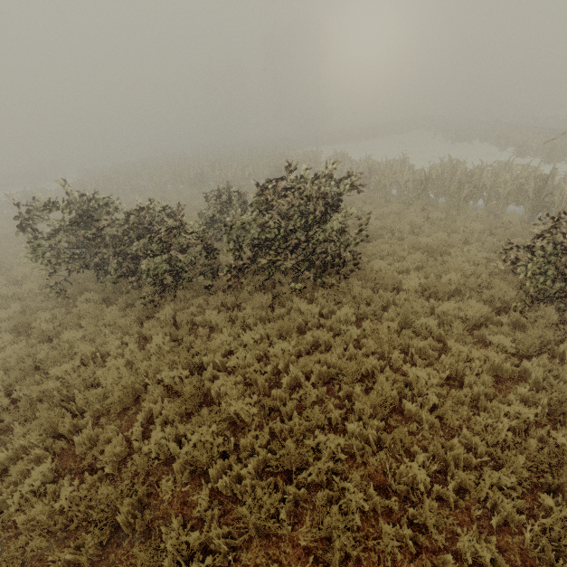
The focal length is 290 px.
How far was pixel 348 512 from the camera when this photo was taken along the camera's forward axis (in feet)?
12.6

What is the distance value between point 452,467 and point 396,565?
146 centimetres

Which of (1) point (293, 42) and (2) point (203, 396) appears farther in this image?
(1) point (293, 42)

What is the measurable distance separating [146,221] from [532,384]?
407 inches

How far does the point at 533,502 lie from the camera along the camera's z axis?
3838mm

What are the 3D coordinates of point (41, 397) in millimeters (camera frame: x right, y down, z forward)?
(-4949, 2330, 5907)

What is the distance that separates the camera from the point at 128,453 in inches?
200

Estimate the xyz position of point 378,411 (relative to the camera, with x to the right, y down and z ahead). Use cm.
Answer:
(164, 222, 497)

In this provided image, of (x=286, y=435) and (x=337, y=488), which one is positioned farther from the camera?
(x=286, y=435)

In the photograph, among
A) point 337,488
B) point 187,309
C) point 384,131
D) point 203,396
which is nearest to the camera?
point 337,488

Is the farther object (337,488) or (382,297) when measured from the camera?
(382,297)

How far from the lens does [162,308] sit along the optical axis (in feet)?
26.9

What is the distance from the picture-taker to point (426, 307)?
735 cm

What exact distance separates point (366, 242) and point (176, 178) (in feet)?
70.9

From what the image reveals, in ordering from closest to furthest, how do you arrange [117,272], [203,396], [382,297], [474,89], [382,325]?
[203,396], [382,325], [382,297], [117,272], [474,89]

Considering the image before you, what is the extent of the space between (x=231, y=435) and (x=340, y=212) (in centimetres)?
642

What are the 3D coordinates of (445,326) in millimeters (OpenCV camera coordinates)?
(3601, 966, 6414)

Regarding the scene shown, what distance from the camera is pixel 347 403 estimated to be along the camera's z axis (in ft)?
17.5

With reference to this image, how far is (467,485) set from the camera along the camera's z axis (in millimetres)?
3956
